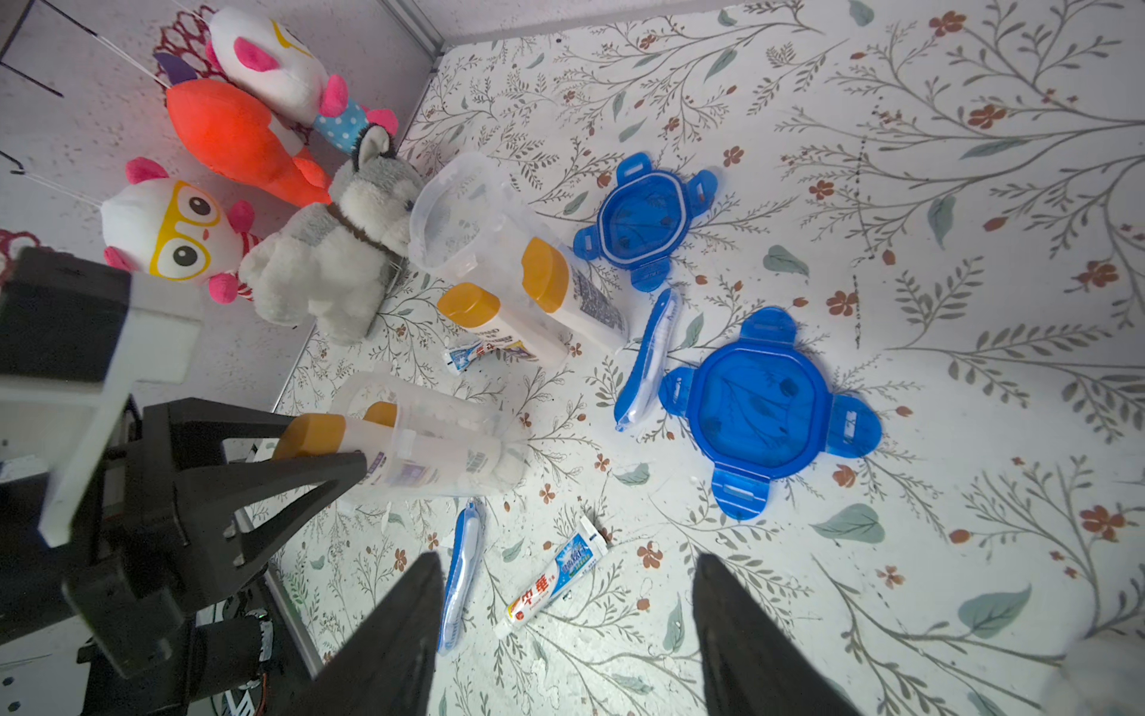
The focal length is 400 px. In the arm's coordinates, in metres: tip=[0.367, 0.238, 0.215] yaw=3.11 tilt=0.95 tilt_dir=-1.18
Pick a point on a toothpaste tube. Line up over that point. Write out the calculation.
Toothpaste tube: pixel (551, 582)
Spot straight below the gripper: (727, 543)
Error right in the picture: about -0.124 m
Error up in the picture: about -0.028 m
Picture right, in the arm's axes = (cos(yaw), sin(yaw)) = (cos(3.11), sin(3.11)) = (-1.000, 0.032)
Picture up, in the arm's axes = (-sin(yaw), cos(yaw)) = (-0.032, -1.000)
Move = error right * picture right + error up * picture up = -0.124 * (-1.000, 0.032) + (-0.028) * (-0.032, -1.000) = (0.125, 0.024) m
Goal = tip + move = (0.367, 0.238) + (0.125, 0.024) = (0.492, 0.262) m
Length of the move = sqrt(0.125^2 + 0.024^2) = 0.127 m
Already lined up (within 0.02 m)? 0.127 >= 0.02, so no
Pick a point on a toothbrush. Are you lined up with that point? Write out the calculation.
Toothbrush: pixel (461, 571)
Spot straight below the gripper: (727, 543)
Error right in the picture: about -0.216 m
Error up in the picture: about -0.026 m
Picture right, in the arm's axes = (cos(yaw), sin(yaw)) = (cos(3.11), sin(3.11)) = (-1.000, 0.032)
Picture up, in the arm's axes = (-sin(yaw), cos(yaw)) = (-0.032, -1.000)
Move = error right * picture right + error up * picture up = -0.216 * (-1.000, 0.032) + (-0.026) * (-0.032, -1.000) = (0.217, 0.019) m
Goal = tip + move = (0.367, 0.238) + (0.217, 0.019) = (0.584, 0.257) m
Length of the move = sqrt(0.217^2 + 0.019^2) = 0.218 m
Lined up (within 0.02 m)? 0.218 >= 0.02, so no
